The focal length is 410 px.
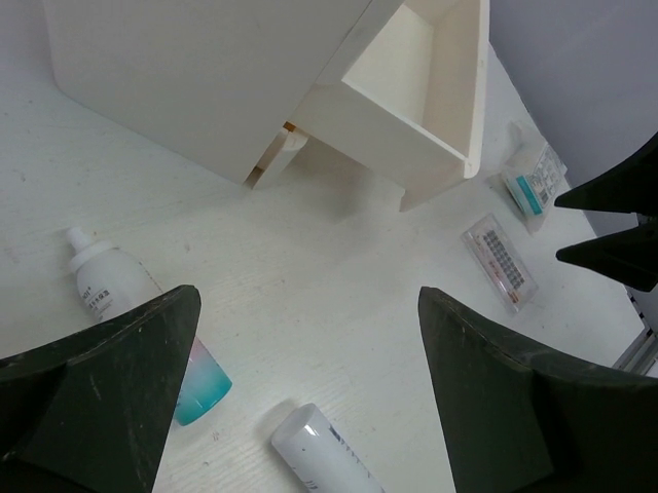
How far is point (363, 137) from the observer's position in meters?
0.310

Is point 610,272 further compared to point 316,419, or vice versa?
point 610,272

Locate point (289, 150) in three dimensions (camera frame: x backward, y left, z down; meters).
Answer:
(-0.324, 0.026, -0.080)

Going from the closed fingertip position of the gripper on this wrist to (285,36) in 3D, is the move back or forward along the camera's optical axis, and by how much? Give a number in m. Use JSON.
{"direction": "forward", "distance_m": 0.079}

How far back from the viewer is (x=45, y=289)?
283 millimetres

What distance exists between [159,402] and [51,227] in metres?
0.245

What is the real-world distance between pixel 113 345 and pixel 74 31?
0.876ft

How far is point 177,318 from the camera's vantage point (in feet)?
0.424

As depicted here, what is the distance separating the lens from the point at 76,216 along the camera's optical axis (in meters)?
0.307

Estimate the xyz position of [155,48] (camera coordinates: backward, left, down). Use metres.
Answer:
(-0.260, 0.107, -0.131)

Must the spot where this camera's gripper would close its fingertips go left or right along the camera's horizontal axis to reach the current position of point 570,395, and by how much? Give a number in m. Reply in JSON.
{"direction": "right", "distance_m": 0.042}

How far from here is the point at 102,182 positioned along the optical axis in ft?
1.060

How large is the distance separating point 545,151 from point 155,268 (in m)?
0.523

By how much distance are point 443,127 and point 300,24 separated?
0.188 metres

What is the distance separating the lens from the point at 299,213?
0.401 metres

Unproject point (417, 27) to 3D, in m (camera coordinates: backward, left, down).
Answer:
(-0.445, -0.108, -0.248)

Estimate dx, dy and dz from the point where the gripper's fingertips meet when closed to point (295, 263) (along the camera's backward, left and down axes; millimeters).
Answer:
(-232, 19, -4)

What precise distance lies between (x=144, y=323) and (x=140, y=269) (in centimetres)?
19.7

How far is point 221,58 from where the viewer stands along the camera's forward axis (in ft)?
0.829

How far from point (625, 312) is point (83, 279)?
724 millimetres

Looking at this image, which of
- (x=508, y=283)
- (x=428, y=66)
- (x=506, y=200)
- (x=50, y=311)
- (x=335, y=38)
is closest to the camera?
(x=335, y=38)

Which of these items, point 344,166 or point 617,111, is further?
point 617,111

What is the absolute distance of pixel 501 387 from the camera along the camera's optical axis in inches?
3.20

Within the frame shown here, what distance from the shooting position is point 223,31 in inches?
9.28

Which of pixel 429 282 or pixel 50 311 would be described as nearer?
pixel 50 311

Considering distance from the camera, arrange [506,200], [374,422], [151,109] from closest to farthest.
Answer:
[151,109] < [374,422] < [506,200]

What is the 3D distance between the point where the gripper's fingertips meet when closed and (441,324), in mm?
50
